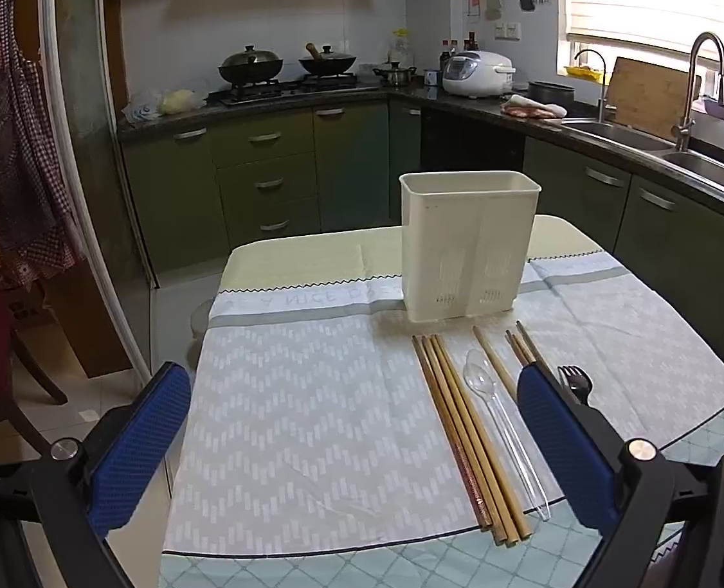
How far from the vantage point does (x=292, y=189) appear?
5.925 ft

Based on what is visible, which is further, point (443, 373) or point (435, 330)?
point (435, 330)

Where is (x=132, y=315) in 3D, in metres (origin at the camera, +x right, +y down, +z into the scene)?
(-0.790, 0.091, 1.202)

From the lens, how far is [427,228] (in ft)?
1.231

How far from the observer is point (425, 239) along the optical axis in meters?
0.383

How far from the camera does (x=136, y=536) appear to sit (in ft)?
2.616

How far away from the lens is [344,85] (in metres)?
1.803

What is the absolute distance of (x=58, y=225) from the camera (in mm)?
906

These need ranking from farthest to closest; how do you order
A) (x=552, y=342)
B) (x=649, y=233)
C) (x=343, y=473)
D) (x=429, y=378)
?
(x=649, y=233) → (x=552, y=342) → (x=429, y=378) → (x=343, y=473)

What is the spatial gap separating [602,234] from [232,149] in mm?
1470

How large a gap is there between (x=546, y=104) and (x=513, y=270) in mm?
1191

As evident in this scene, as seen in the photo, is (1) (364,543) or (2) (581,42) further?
(2) (581,42)

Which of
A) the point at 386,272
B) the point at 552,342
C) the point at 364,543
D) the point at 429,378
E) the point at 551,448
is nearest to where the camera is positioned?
the point at 551,448

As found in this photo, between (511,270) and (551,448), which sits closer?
(551,448)

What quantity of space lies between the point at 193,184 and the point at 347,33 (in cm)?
131.6

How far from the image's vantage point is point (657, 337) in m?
0.392

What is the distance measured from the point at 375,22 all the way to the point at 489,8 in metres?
0.757

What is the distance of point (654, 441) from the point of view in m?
0.280

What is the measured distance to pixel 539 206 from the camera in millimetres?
1161

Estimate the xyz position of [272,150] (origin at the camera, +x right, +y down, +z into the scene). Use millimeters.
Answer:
(-400, -638, 1661)

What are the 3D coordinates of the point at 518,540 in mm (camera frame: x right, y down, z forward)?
(115, 185, 234)

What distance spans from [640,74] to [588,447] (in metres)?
1.655

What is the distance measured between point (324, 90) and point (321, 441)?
180.1 centimetres
